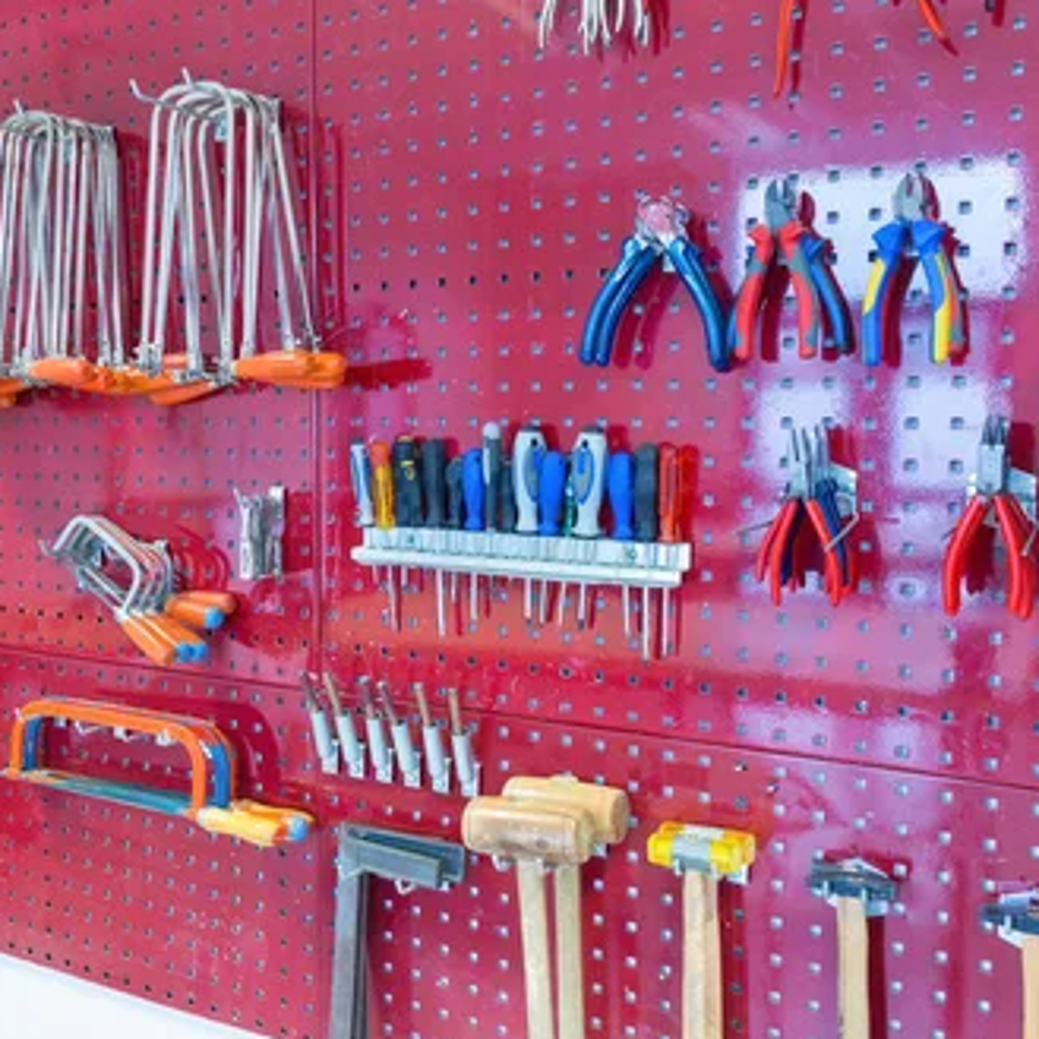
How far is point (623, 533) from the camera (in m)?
1.324
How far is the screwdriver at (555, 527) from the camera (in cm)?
135.6
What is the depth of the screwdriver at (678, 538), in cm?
131.3
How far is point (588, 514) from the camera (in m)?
1.333
